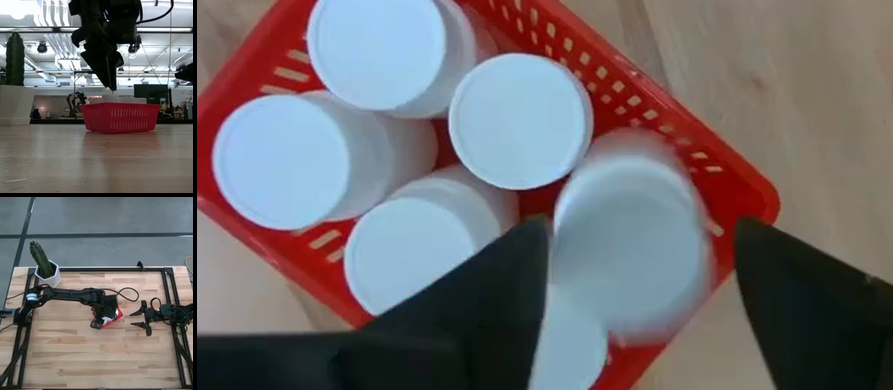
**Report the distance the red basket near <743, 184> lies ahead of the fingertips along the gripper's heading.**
37 millimeters or so.

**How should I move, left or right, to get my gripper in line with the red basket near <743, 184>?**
Looks like right.

